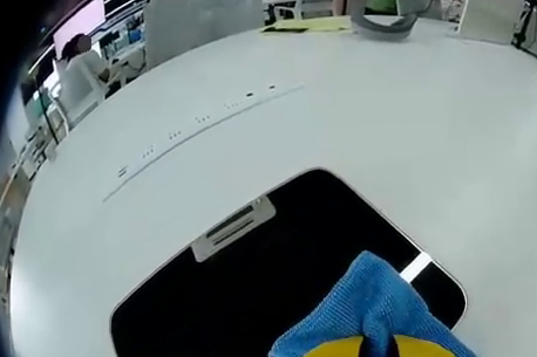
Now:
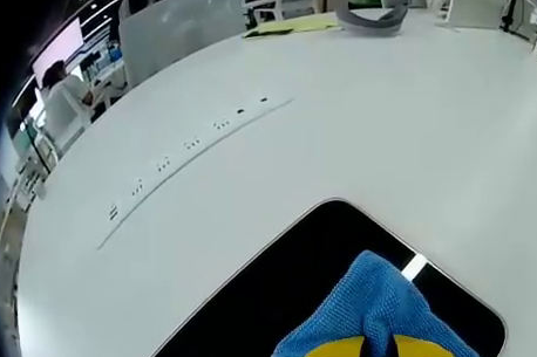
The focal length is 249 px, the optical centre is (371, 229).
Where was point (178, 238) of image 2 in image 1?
[178, 195]
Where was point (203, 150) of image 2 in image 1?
[212, 124]
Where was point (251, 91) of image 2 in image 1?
[262, 79]
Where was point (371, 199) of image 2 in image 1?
[356, 174]
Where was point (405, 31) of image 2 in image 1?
[414, 38]
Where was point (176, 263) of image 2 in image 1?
[172, 216]
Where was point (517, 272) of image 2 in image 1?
[493, 254]
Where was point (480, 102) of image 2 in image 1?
[476, 106]
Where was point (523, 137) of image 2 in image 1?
[515, 140]
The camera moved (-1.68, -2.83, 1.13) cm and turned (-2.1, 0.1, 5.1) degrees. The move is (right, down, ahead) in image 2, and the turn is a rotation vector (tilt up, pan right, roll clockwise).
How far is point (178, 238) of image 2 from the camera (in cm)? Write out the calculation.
In image 1: (178, 195)
Lens distortion: too large to triangulate
Estimated depth ≈ 15.8 cm
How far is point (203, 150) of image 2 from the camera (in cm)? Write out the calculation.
In image 1: (212, 124)
Lens distortion: too large to triangulate
Estimated depth ≈ 21.3 cm
